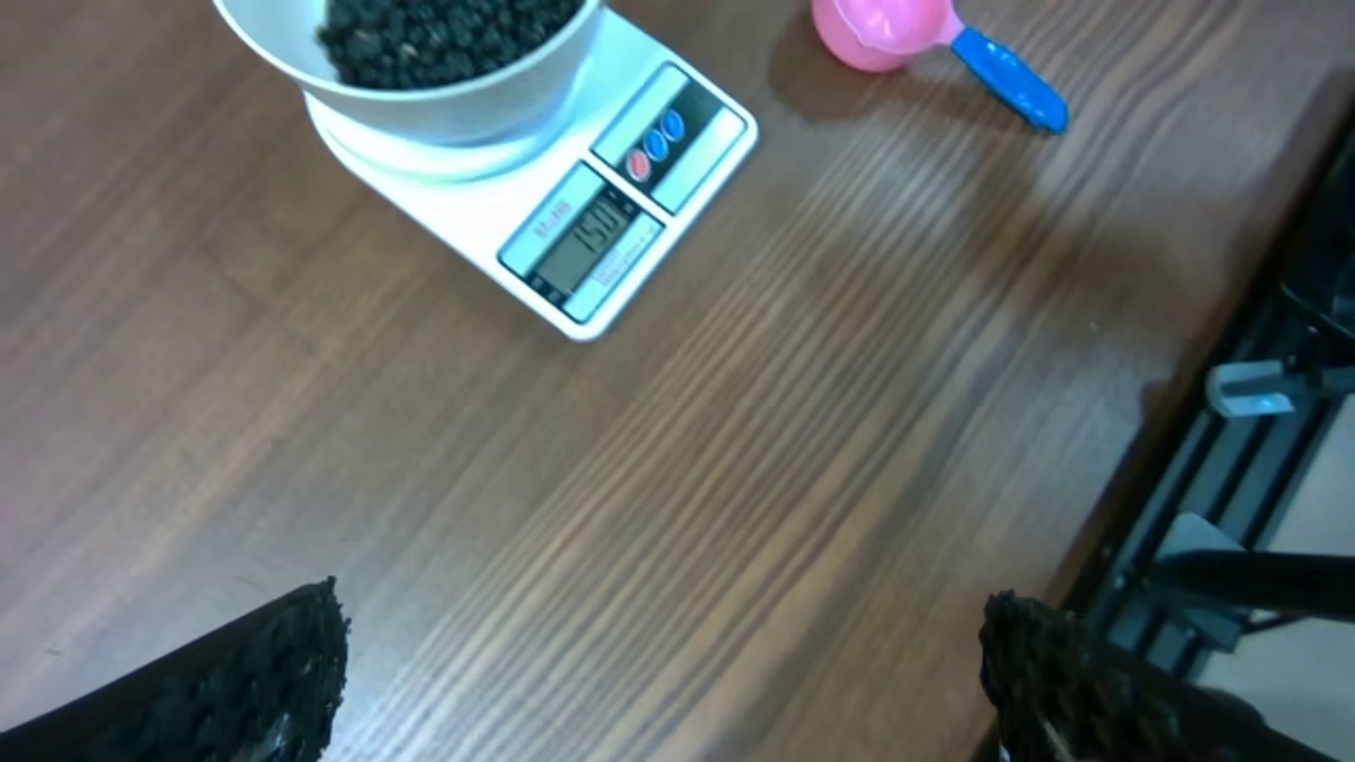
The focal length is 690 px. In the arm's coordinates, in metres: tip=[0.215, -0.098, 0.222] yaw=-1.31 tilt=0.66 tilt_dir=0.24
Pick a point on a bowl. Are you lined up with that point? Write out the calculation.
Bowl: at (477, 109)
Where the gripper would land if it went straight down: (666, 556)
Gap right in the image ~ -0.078 m
Gap up in the image ~ 0.175 m
Image right, in the arm's axes = (cos(yaw), sin(yaw)) = (cos(-1.31), sin(-1.31)) = (0.258, -0.966)
Image up, in the arm's axes = (-sin(yaw), cos(yaw)) = (0.966, 0.258)
Move = gap right * image right + gap up * image up = -0.078 * (0.258, -0.966) + 0.175 * (0.966, 0.258) = (0.149, 0.120) m
Target = tip + move = (0.215, -0.098) + (0.149, 0.120) = (0.364, 0.022) m
Distance to move = sqrt(0.149**2 + 0.120**2) = 0.191 m
Lined up (within 0.02 m)? 0.191 >= 0.02, so no
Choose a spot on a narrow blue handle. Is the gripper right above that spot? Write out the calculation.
Narrow blue handle: at (1004, 73)
Where the gripper would land if it went straight down: (666, 556)
Gap right in the image ~ 0.177 m
Gap up in the image ~ 0.252 m
Image right, in the arm's axes = (cos(yaw), sin(yaw)) = (cos(-1.31), sin(-1.31)) = (0.258, -0.966)
Image up, in the arm's axes = (-sin(yaw), cos(yaw)) = (0.966, 0.258)
Move = gap right * image right + gap up * image up = 0.177 * (0.258, -0.966) + 0.252 * (0.966, 0.258) = (0.289, -0.106) m
Target = tip + move = (0.215, -0.098) + (0.289, -0.106) = (0.504, -0.204) m
Distance to move = sqrt(0.289**2 + (-0.106)**2) = 0.308 m
Lined up (within 0.02 m)? 0.308 >= 0.02, so no
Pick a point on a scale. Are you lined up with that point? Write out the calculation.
Scale: at (566, 202)
Where the gripper would land if it went straight down: (666, 556)
Gap right in the image ~ -0.051 m
Gap up in the image ~ 0.168 m
Image right, in the arm's axes = (cos(yaw), sin(yaw)) = (cos(-1.31), sin(-1.31)) = (0.258, -0.966)
Image up, in the arm's axes = (-sin(yaw), cos(yaw)) = (0.966, 0.258)
Move = gap right * image right + gap up * image up = -0.051 * (0.258, -0.966) + 0.168 * (0.966, 0.258) = (0.149, 0.093) m
Target = tip + move = (0.215, -0.098) + (0.149, 0.093) = (0.364, -0.005) m
Distance to move = sqrt(0.149**2 + 0.093**2) = 0.176 m
Lined up (within 0.02 m)? 0.176 >= 0.02, so no
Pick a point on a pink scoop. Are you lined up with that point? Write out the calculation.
Pink scoop: at (877, 32)
Where the gripper would land if it went straight down: (666, 556)
Gap right in the image ~ 0.104 m
Gap up in the image ~ 0.260 m
Image right, in the arm's axes = (cos(yaw), sin(yaw)) = (cos(-1.31), sin(-1.31)) = (0.258, -0.966)
Image up, in the arm's axes = (-sin(yaw), cos(yaw)) = (0.966, 0.258)
Move = gap right * image right + gap up * image up = 0.104 * (0.258, -0.966) + 0.260 * (0.966, 0.258) = (0.278, -0.033) m
Target = tip + move = (0.215, -0.098) + (0.278, -0.033) = (0.493, -0.131) m
Distance to move = sqrt(0.278**2 + (-0.033)**2) = 0.280 m
Lined up (within 0.02 m)? 0.280 >= 0.02, so no
